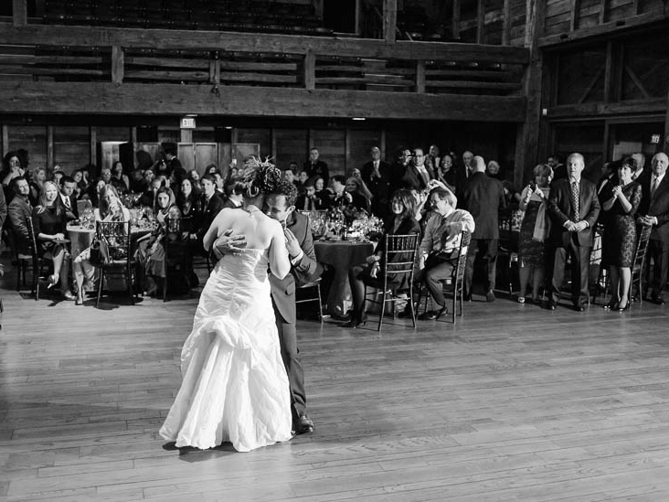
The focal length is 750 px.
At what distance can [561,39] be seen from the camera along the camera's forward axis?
40.9 feet

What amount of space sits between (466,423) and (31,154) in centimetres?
1211

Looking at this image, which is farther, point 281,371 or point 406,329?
point 406,329

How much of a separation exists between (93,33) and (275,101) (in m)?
2.98

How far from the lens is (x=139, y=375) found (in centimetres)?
550

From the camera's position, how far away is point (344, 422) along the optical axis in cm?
463

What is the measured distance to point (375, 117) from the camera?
41.7ft

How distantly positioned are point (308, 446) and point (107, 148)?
11577 millimetres

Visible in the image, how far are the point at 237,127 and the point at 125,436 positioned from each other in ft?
37.9

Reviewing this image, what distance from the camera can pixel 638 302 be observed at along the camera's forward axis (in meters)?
8.53

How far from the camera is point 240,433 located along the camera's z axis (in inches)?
161

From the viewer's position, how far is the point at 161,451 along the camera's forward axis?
4126mm

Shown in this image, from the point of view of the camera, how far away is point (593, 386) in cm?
550

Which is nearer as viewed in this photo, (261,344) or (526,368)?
(261,344)

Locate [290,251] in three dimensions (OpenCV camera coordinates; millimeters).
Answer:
(-246, 0, 4137)

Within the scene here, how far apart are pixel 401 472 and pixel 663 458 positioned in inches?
59.7

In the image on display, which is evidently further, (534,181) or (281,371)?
(534,181)

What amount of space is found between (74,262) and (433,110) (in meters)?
7.17

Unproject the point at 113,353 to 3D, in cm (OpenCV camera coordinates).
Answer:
(-181, 84, 608)

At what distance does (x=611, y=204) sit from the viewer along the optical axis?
314 inches

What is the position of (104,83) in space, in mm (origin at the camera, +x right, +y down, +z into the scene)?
(-3552, -2585, 11462)

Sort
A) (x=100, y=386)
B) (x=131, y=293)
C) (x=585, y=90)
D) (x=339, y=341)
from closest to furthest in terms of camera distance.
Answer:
(x=100, y=386) < (x=339, y=341) < (x=131, y=293) < (x=585, y=90)

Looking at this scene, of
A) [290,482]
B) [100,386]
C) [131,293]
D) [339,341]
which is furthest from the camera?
[131,293]
